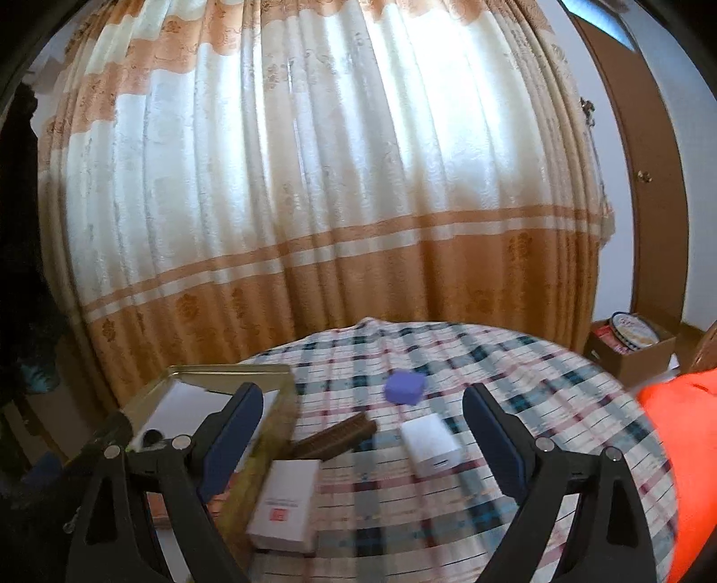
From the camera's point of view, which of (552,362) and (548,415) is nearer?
(548,415)

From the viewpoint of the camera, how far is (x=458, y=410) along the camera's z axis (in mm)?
258

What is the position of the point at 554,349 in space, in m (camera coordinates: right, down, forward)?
(0.256, 0.053, 0.298)

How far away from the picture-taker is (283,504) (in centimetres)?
15.2

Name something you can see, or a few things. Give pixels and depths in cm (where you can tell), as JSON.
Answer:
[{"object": "brown bar", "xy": [334, 437], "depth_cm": 23.2}, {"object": "orange sleeve", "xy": [677, 431]}, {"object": "tray", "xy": [224, 372], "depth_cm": 32.1}, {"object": "purple cube", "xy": [404, 387], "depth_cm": 28.8}, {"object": "white carton", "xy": [287, 509], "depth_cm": 14.8}, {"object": "white box", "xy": [433, 444], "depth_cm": 19.7}]

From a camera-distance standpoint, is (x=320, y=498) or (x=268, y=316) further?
(x=268, y=316)

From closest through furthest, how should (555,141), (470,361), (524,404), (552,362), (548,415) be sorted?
(548,415)
(524,404)
(552,362)
(470,361)
(555,141)

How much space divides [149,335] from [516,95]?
4.141 ft

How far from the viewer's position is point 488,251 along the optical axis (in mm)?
663

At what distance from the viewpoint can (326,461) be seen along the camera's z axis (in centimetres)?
22.2

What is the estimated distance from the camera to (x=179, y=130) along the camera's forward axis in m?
0.522

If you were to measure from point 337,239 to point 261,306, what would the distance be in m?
0.263

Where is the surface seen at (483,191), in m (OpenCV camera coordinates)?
(0.313, -0.304, 0.614)

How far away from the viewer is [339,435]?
23.3 centimetres

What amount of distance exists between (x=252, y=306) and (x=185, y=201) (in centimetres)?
35.9

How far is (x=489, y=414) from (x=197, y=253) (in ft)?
2.589

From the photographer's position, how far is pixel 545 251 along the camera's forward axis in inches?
24.17

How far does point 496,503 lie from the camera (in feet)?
0.472
